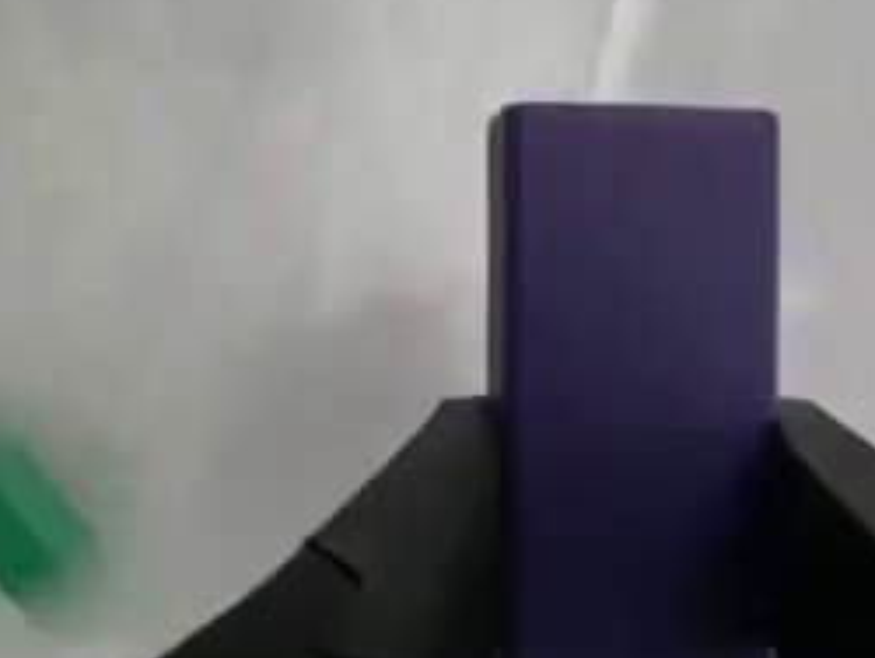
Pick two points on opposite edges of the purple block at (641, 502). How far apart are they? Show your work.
Physical size ≈ 2.0 cm
Endpoints: (512, 502), (747, 502)
Size in the image = 747 - 512 = 235 px
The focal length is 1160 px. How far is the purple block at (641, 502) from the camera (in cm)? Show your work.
Distance = focal length × physical size / size in the image = 1160 × 2.0 / 235 = 9.9 cm
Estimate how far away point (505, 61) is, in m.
0.21
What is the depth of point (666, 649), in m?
0.10
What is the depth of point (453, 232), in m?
0.20
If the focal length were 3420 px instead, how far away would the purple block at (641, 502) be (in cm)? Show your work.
Distance = focal length × physical size / size in the image = 3420 × 2.0 / 235 = 29.1 cm
